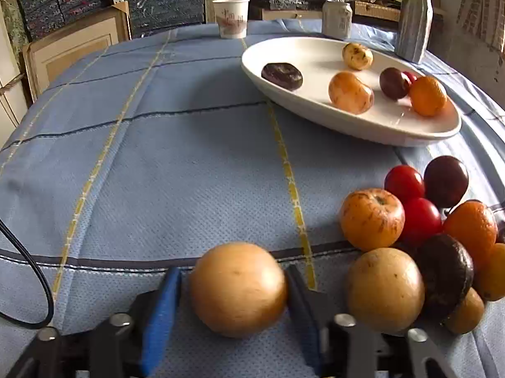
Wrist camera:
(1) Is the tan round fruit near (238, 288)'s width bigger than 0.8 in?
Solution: yes
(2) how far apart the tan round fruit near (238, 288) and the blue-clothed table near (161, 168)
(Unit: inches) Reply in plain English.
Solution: About 5.0 in apart.
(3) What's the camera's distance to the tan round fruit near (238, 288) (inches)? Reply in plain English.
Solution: It's roughly 3.8 in from the lens.
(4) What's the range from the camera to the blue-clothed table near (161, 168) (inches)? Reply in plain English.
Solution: Depth: 7.5 in.
